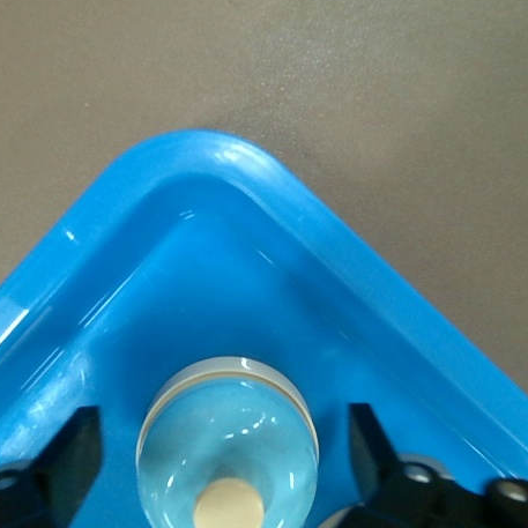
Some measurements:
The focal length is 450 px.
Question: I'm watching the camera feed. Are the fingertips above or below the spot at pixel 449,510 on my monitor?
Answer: Above.

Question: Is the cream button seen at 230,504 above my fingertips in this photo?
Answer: No.

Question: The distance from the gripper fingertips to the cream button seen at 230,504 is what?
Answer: 41 mm.

